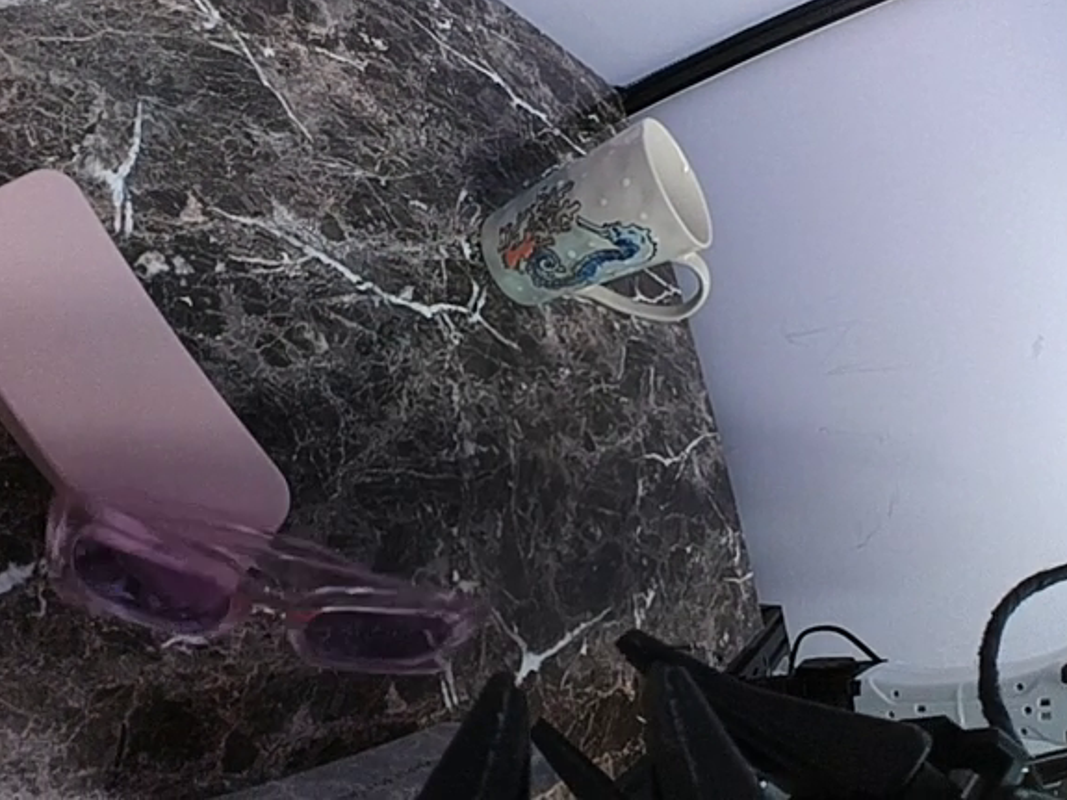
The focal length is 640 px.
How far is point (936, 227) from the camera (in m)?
0.676
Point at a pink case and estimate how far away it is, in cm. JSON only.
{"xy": [110, 405], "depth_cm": 17.2}
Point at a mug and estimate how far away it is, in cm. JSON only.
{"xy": [620, 210], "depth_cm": 37.6}
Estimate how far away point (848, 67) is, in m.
0.738
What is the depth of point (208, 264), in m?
0.252
